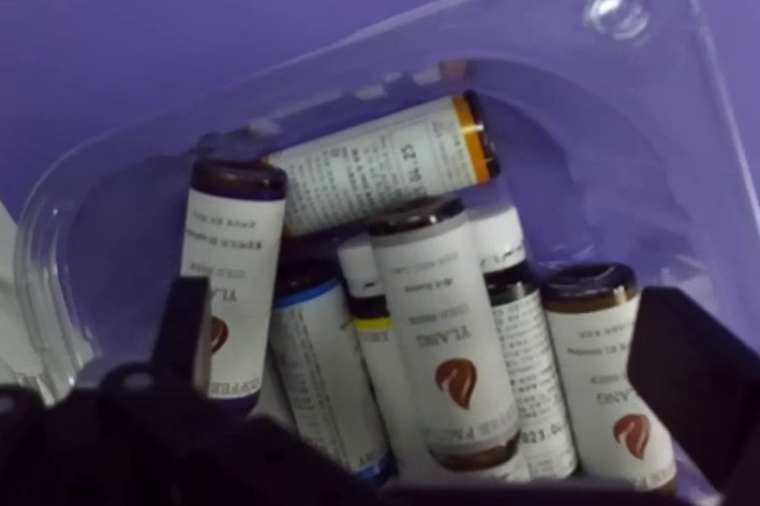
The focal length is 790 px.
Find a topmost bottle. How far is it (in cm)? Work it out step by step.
Location: (451, 333)
Endpoints: (402, 358), (497, 334)
Apparent span = √((497 - 402)² + (358 - 334)²) = 98 px
True span ≈ 2.3 cm
Distance from the camera = focal length · true span / apparent span = 790 · 2.3 / 98 = 18.5 cm
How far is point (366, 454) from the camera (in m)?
0.209
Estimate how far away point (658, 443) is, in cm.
20.2
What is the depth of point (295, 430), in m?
0.216
